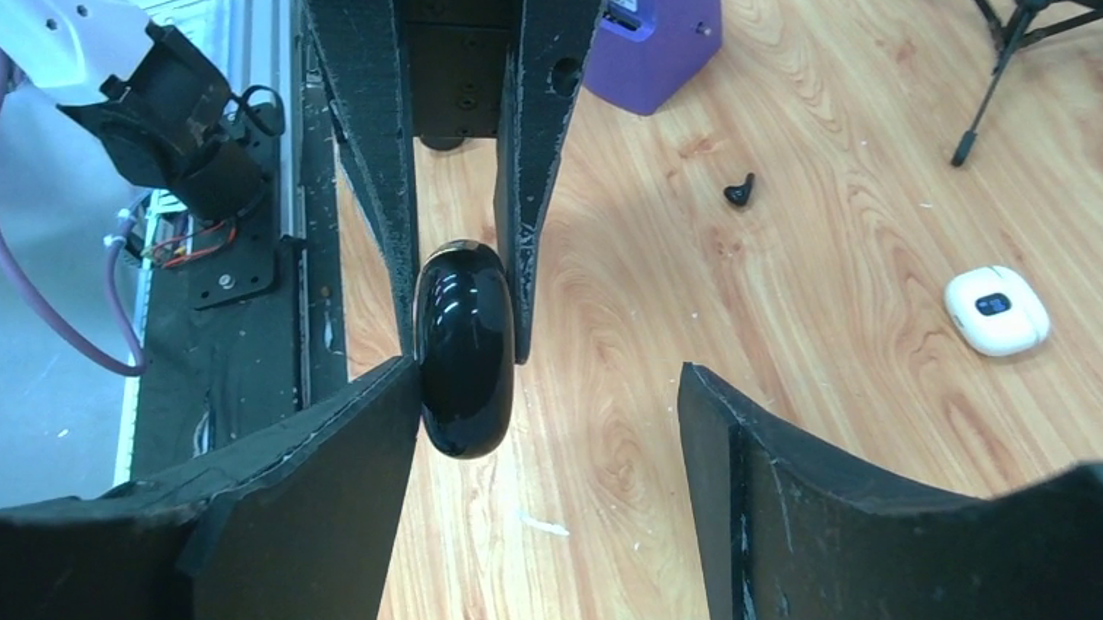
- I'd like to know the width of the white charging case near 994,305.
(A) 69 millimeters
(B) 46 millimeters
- B
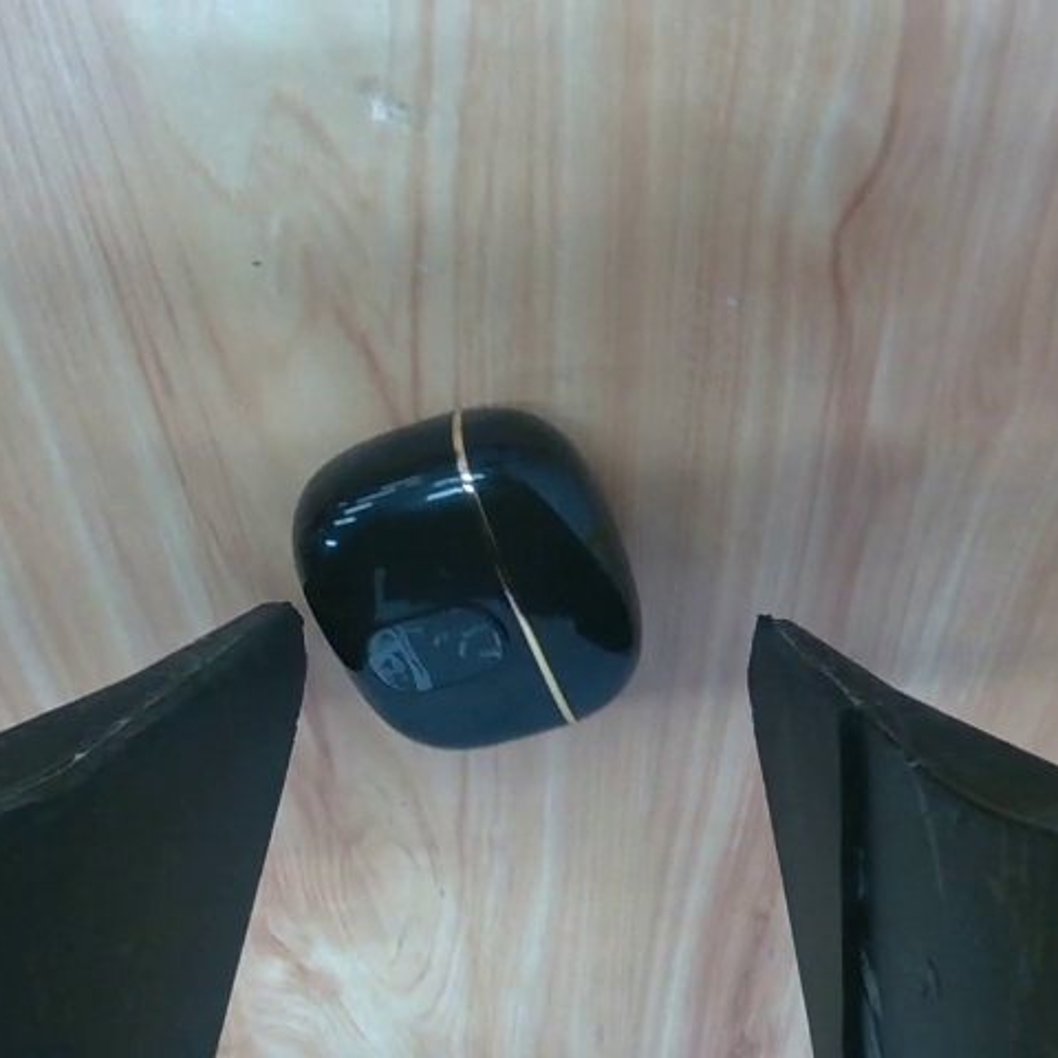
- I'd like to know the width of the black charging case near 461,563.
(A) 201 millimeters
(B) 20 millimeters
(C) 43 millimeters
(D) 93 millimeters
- C
